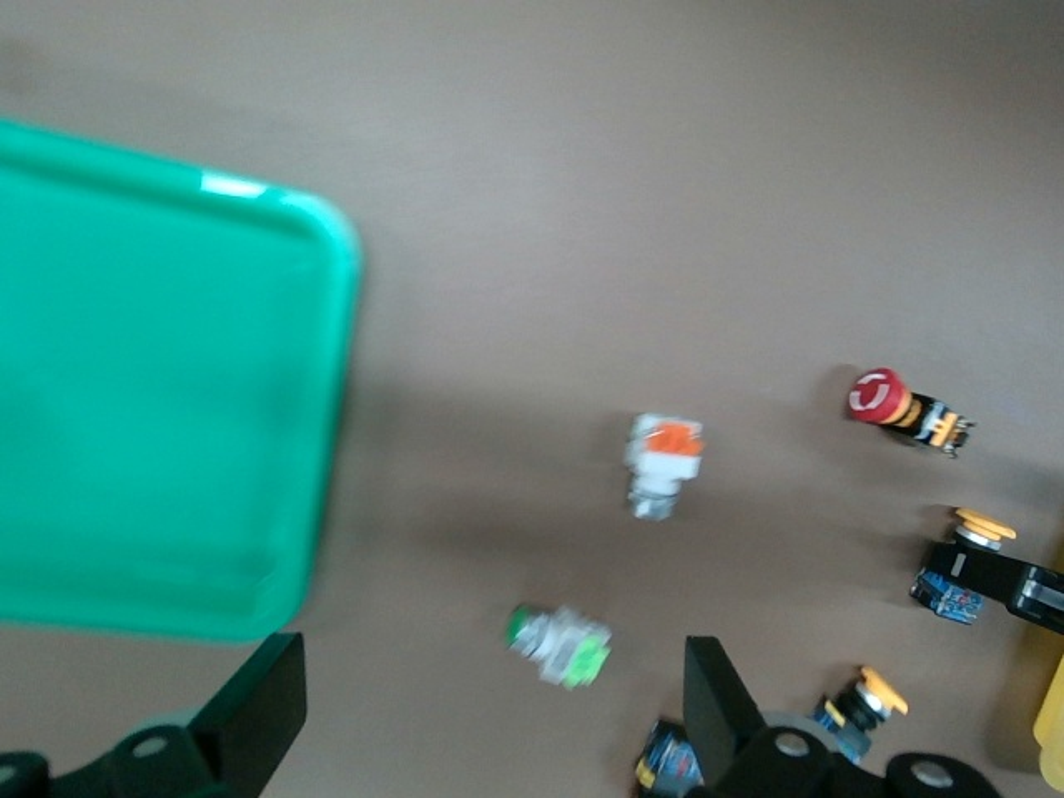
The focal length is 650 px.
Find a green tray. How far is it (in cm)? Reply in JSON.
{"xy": [178, 298], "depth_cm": 36.6}
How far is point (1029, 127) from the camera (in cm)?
42.2
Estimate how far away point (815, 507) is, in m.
0.461
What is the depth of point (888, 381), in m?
0.418
